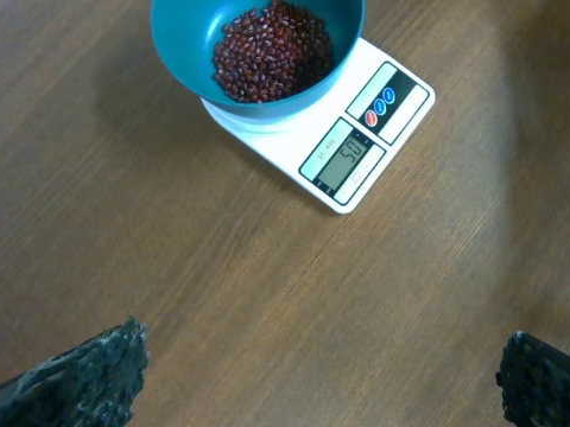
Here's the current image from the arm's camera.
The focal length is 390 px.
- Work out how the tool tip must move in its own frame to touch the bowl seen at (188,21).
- Left by 12.3 cm, up by 7.6 cm and forward by 30.2 cm.
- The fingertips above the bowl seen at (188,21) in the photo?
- No.
